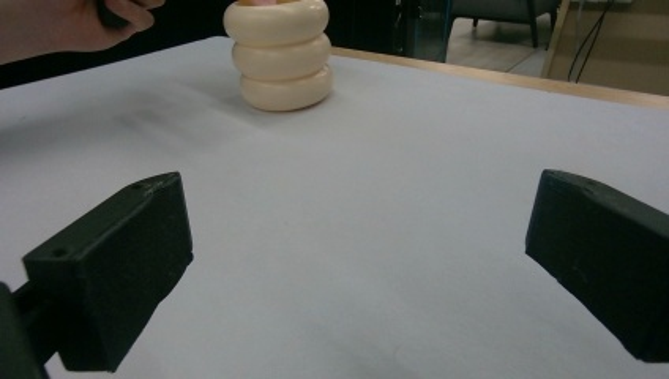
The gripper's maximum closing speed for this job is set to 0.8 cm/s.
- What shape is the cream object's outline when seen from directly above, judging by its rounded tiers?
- Round
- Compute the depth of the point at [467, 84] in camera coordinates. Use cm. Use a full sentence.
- Seen from the camera, the point at [467, 84] lies at a depth of 39.1cm.
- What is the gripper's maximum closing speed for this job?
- The maximum closing speed is 0.8 cm/s.
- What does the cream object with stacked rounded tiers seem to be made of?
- It seems to be made of a smooth, glossy material such as plastic or ceramic.
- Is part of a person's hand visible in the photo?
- Yes, at the upper left.
